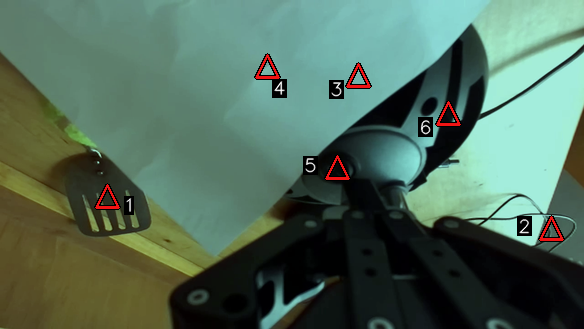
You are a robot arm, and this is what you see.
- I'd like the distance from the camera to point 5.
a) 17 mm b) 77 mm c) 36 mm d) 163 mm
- d
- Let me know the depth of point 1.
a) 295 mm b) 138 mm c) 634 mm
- a
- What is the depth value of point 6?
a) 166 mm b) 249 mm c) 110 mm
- a
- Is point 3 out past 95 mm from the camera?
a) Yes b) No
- a
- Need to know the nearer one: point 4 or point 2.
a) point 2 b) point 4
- b
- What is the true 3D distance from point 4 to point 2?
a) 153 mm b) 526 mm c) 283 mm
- b
